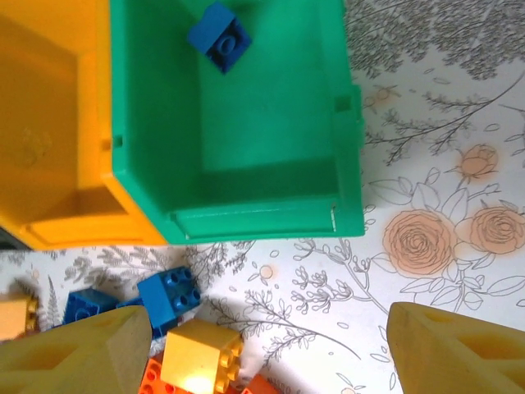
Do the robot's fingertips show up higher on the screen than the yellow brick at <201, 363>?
yes
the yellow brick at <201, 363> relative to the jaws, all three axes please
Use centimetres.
left: 3.9, then down: 10.2, then forward: 6.4
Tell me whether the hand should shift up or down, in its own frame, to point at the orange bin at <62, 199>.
down
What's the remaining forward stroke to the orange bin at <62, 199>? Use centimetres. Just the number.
16.3
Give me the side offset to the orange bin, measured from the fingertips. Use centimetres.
left: 16.3
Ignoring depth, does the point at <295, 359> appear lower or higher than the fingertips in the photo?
lower
